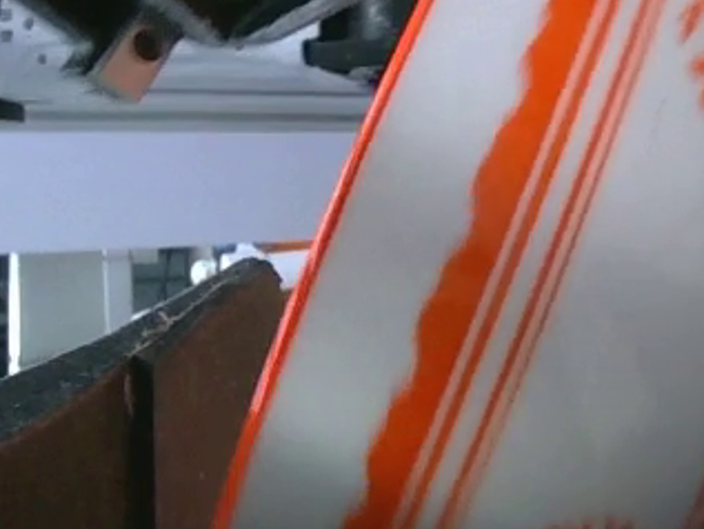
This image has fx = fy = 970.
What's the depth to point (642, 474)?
Point (642, 474) sits about 9.2 centimeters away.
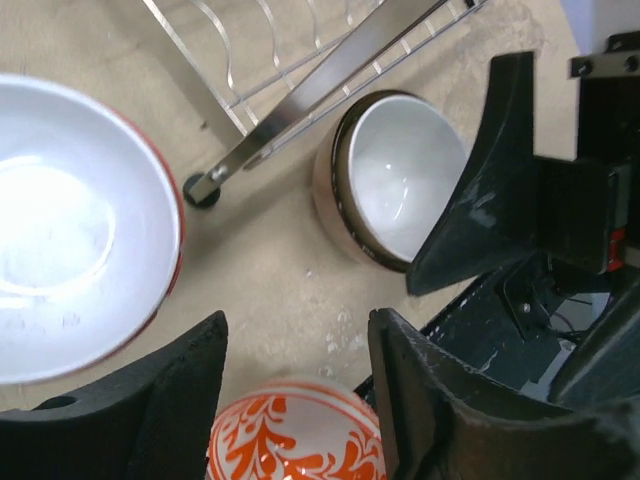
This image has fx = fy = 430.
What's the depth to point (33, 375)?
Point (33, 375) sits about 15.6 centimeters away.
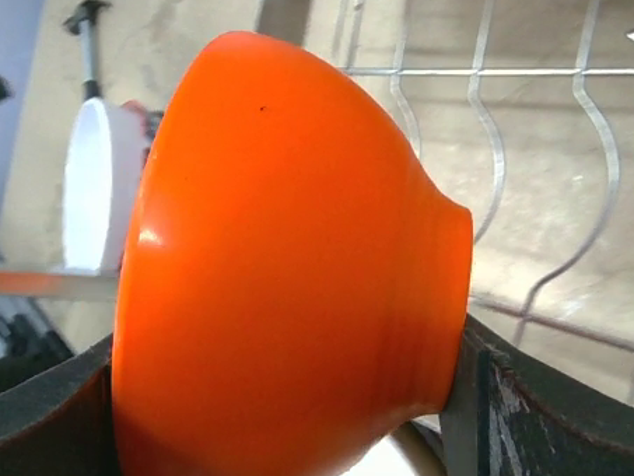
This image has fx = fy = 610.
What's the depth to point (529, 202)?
Point (529, 202) sits about 25.5 centimeters away.
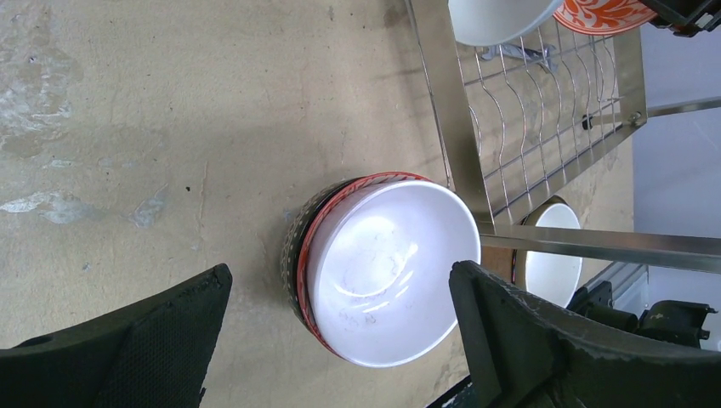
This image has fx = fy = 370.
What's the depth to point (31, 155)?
Point (31, 155) sits about 17.9 centimeters away.
